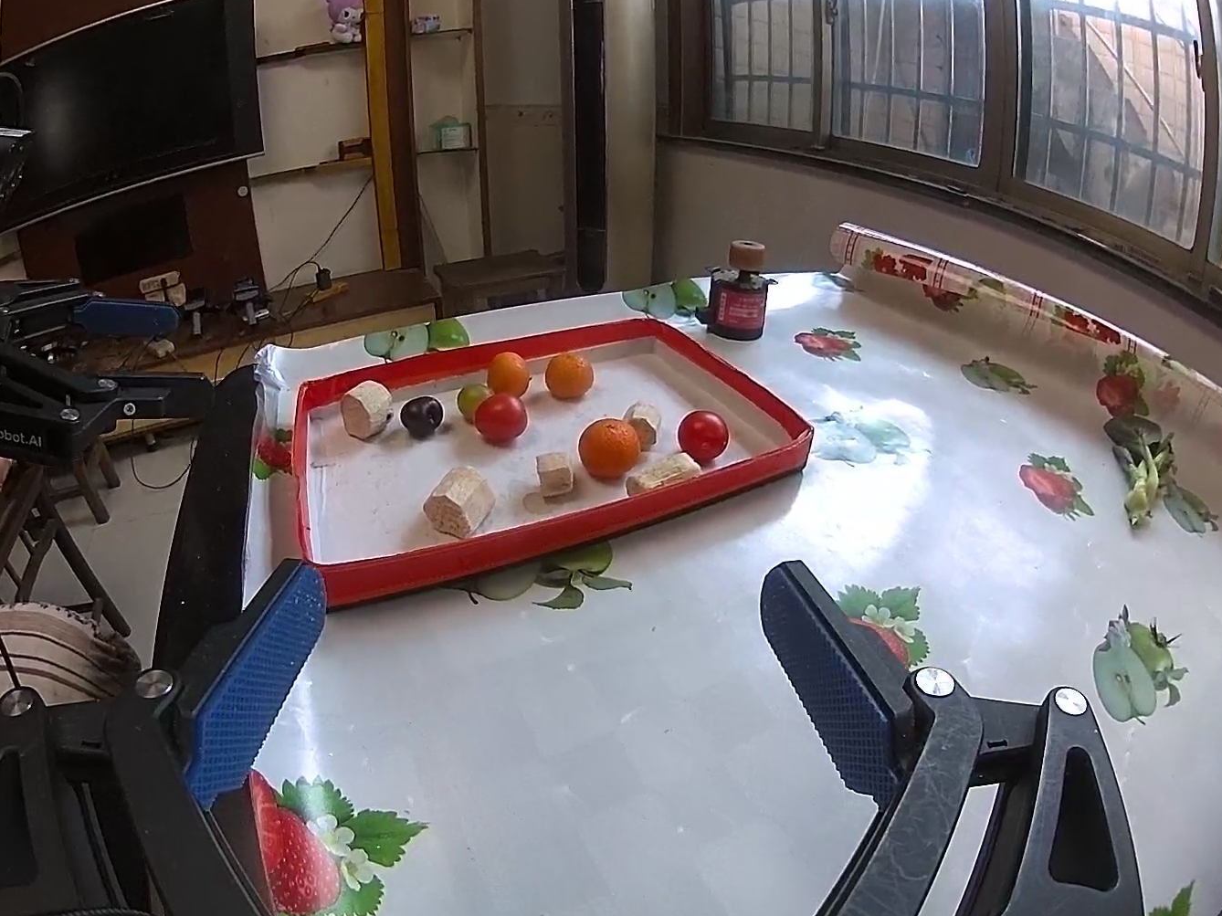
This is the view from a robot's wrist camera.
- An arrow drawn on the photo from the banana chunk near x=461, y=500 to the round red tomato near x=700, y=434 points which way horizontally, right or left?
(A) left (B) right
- (B)
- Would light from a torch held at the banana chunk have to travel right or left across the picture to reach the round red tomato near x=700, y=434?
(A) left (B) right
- (B)
